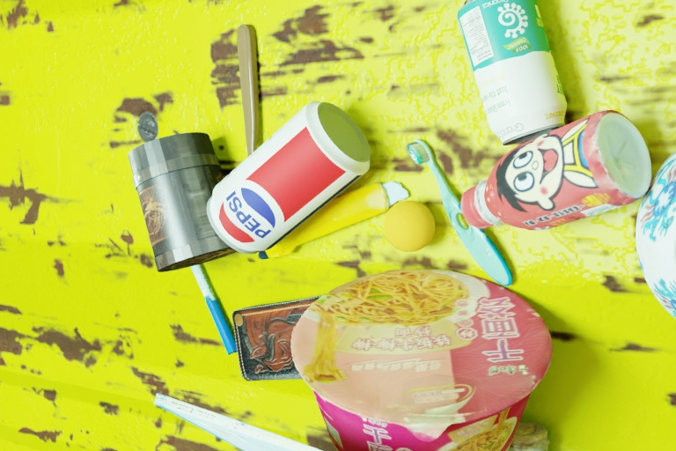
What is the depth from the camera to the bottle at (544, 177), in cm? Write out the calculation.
Edges: (461, 210), (647, 147)
Actual size across the line of sight ≈ 13.4 cm
Apparent size = √((647 - 461)² + (210 - 147)²) = 196 px
Focal length ≈ 810 px
Distance = focal length · actual size / apparent size = 810 · 13.4 / 196 = 55.4 cm
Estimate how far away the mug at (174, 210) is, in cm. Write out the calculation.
Edges: (167, 136), (201, 263)
Actual size across the line of sight ≈ 12.1 cm
Apparent size = √((201 - 167)² + (263 - 136)²) = 131 px
Distance = focal length · actual size / apparent size = 810 · 12.1 / 131 = 74.8 cm
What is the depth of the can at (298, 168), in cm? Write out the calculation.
Edges: (216, 232), (355, 123)
Actual size across the line of sight ≈ 14.4 cm
Apparent size = √((355 - 216)² + (232 - 123)²) = 177 px
Distance = focal length · actual size / apparent size = 810 · 14.4 / 177 = 65.9 cm
